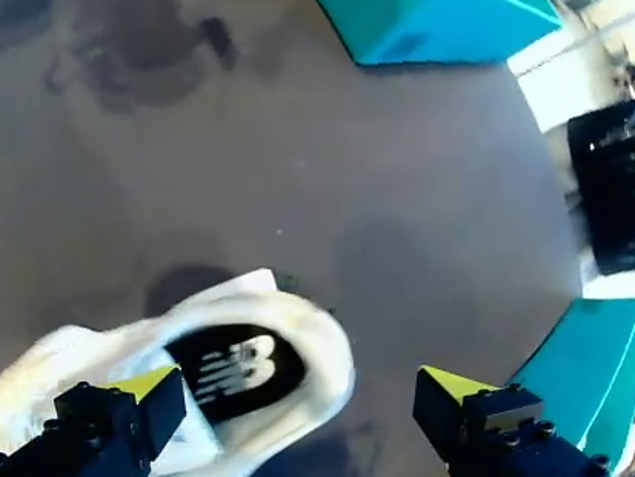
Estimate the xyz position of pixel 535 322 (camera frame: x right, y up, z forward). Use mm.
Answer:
(302, -110, 362)

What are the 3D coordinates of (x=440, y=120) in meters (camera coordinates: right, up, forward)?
(0.137, 0.131, 0.326)

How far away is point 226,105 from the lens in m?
0.24

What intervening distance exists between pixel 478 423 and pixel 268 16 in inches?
13.62

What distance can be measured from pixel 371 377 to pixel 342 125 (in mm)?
223

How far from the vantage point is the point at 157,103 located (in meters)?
0.22

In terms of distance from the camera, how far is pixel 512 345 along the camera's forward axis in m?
0.34

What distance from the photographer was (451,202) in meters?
0.32

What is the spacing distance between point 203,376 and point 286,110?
0.702 feet

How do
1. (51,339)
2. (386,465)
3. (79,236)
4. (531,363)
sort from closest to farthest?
1. (51,339)
2. (79,236)
3. (386,465)
4. (531,363)

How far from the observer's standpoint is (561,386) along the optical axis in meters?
0.27

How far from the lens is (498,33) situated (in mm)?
282

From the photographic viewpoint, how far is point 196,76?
23.3 cm

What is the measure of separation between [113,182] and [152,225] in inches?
1.84

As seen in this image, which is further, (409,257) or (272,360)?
(409,257)

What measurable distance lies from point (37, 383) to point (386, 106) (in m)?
0.36

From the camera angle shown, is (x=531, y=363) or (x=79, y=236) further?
(x=531, y=363)

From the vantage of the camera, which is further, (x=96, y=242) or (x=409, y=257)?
(x=409, y=257)

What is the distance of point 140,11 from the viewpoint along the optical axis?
0.22 metres

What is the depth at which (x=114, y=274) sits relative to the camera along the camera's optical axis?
196 millimetres

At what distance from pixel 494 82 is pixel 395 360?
1.340 ft

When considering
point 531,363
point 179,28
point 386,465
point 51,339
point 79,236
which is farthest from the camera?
point 531,363

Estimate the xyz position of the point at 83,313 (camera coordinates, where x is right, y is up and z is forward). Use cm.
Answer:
(-16.7, -5.2, 18.3)
